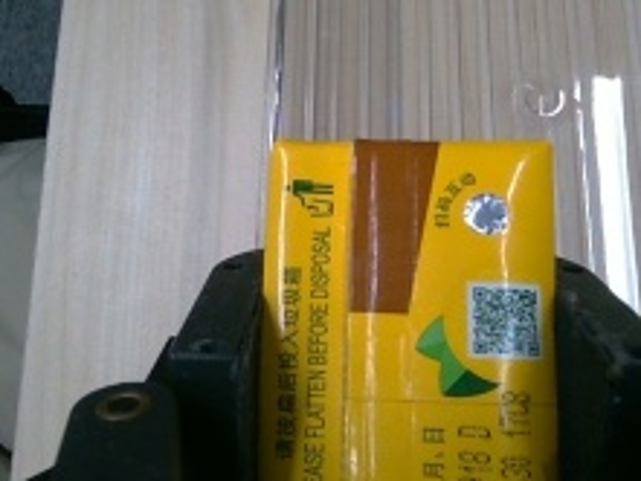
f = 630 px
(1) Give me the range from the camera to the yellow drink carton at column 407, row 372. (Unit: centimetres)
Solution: 6.9 cm
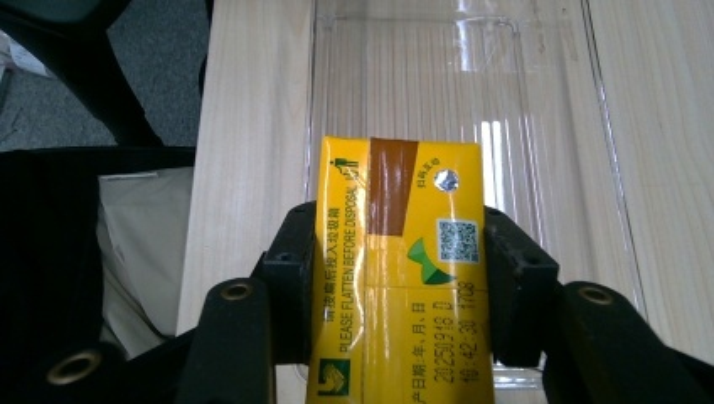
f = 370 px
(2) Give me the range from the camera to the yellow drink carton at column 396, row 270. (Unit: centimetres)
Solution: 7.0 cm
